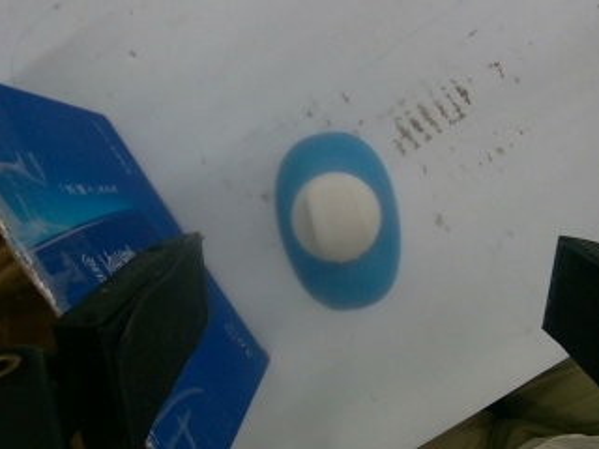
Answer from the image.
> checking depth order, the point at (214,223) or the point at (66,146) nearer the camera?
the point at (66,146)
> how about the cap at (336,217), is it farther than 3.4 inches from the camera
yes
> Please compute the straight-line distance between the point at (367,380) and the cap at (336,217). (in inches)
10.0 inches
> How far is the point at (541,427) from where the picture was taken? (in inches)
18.6 inches
> What's the spatial distance between the point at (66,146) and the point at (409,356)? (in inches)
11.8 inches
> Report the point-to-point distance between the point at (158,178) and the point at (541,427). (in inches)
20.5 inches
> how far away is the point at (214,223) from the point at (285,25)
(in inches)
6.7 inches
> i need the depth for the point at (158,178)
(in inches)
13.7 inches
